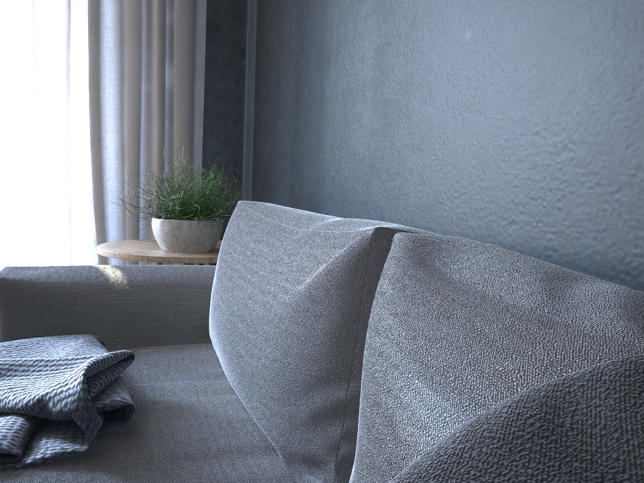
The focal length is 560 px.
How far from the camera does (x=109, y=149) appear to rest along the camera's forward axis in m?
2.47

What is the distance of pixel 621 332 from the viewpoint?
1.22ft

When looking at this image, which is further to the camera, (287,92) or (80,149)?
(80,149)

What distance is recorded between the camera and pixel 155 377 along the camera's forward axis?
121 cm

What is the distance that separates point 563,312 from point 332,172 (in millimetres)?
1284

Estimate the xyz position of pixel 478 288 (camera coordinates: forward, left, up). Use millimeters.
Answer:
(510, -143, -35)

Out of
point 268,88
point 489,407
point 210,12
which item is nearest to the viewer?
point 489,407

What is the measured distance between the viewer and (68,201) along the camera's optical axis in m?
2.45

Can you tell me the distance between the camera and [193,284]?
1517 mm

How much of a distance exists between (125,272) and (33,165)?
122 centimetres

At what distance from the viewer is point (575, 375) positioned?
294mm

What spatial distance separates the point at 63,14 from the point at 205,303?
5.40 feet

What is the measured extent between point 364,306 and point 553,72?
1.47 feet

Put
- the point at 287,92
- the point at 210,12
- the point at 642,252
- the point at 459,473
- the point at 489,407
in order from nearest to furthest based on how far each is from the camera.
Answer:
the point at 459,473
the point at 489,407
the point at 642,252
the point at 287,92
the point at 210,12

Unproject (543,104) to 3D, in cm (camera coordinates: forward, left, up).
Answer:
(83, -33, 22)

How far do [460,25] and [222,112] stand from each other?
6.38 feet

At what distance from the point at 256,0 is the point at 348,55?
51.5 inches

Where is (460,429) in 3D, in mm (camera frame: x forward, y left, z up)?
(291, -72, -94)

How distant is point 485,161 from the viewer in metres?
0.97

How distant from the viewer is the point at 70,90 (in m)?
2.38

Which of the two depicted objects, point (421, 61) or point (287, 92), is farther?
point (287, 92)

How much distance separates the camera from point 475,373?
397mm

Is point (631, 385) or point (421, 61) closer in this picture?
point (631, 385)
